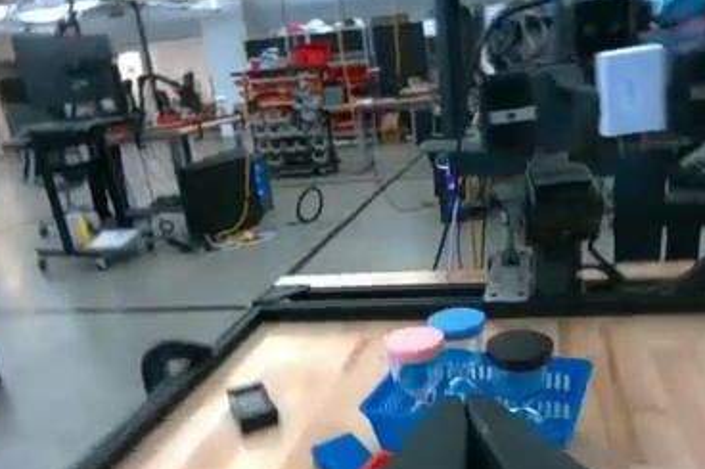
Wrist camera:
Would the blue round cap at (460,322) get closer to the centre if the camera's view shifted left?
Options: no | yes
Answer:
no
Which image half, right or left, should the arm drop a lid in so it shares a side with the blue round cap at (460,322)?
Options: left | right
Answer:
right
